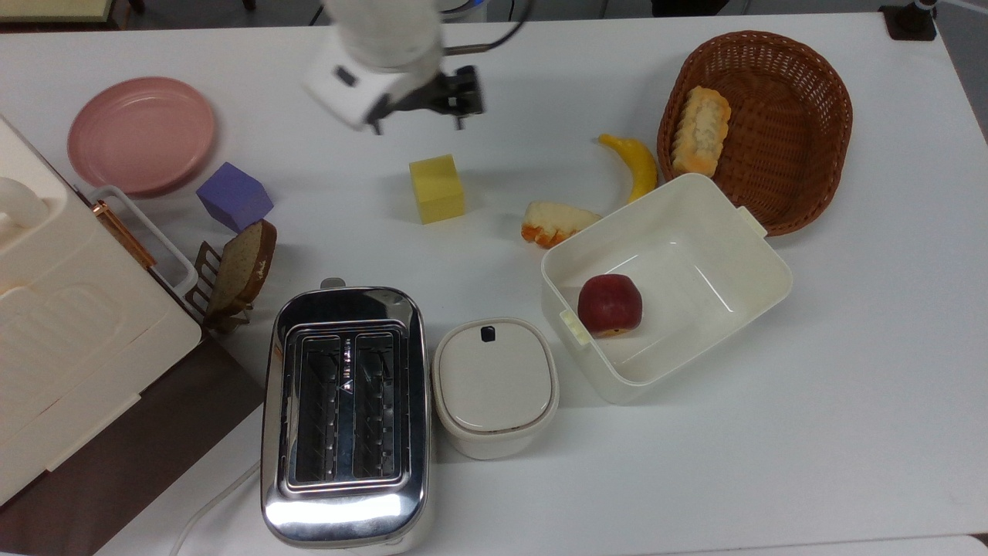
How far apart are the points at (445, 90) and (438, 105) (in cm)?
2.3
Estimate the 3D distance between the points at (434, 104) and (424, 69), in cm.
10.8
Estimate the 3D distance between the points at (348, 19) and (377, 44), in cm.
3.9
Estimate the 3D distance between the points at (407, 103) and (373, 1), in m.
0.176
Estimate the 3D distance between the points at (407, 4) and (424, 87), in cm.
14.5
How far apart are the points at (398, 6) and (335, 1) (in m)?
0.044
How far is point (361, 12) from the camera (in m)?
0.491
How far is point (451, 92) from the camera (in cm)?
73.0
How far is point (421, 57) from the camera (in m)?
0.575
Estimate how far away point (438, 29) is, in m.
0.578
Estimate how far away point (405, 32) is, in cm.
52.8
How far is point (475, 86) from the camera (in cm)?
70.9
